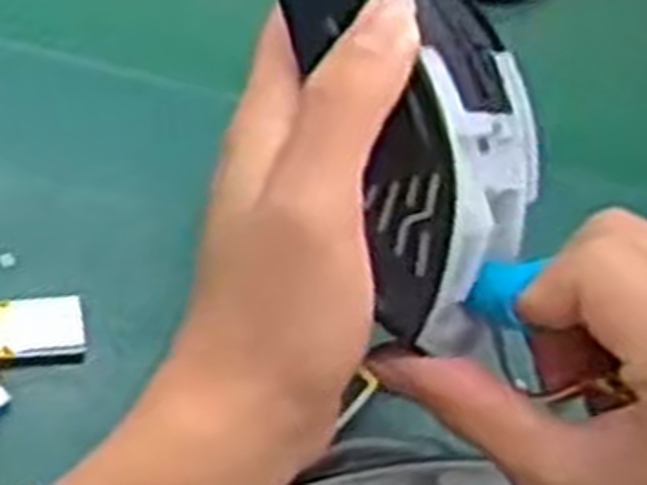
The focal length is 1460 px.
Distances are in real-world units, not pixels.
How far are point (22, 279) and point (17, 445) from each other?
60 millimetres

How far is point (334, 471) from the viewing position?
1.599 feet

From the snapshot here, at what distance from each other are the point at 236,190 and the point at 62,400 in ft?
0.50

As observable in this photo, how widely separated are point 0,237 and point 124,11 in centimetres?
10.9

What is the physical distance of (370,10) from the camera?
375mm

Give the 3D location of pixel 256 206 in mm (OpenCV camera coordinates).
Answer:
(-17, -9, 368)

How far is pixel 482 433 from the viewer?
0.40 m

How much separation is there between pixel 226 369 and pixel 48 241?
0.16 m

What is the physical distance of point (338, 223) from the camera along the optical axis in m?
0.36

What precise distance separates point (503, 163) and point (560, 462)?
0.259 ft

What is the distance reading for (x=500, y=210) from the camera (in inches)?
15.86

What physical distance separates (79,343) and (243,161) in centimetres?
14.4

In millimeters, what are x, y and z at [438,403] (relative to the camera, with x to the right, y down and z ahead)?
(30, 43, 402)

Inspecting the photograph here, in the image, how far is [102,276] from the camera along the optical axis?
50.4 centimetres

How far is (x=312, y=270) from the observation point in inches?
14.11

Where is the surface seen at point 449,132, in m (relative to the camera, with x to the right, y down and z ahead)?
(0.030, -0.027, 0.378)

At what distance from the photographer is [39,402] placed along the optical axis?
19.47 inches

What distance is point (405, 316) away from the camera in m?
0.39
